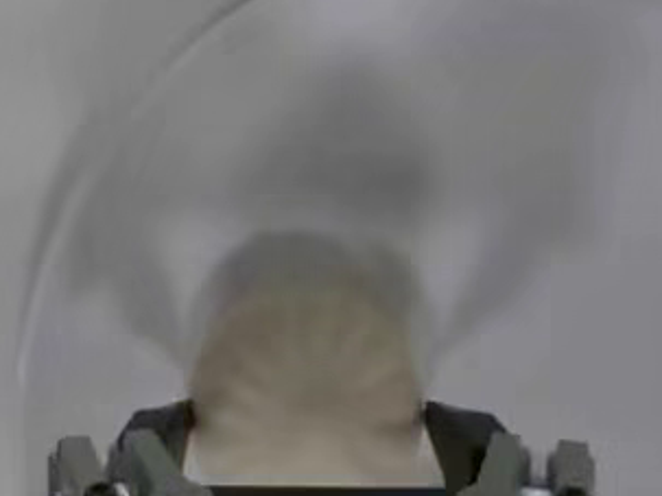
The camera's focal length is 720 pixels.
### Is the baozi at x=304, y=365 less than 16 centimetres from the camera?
No

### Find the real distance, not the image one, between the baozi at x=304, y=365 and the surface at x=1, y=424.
111 millimetres

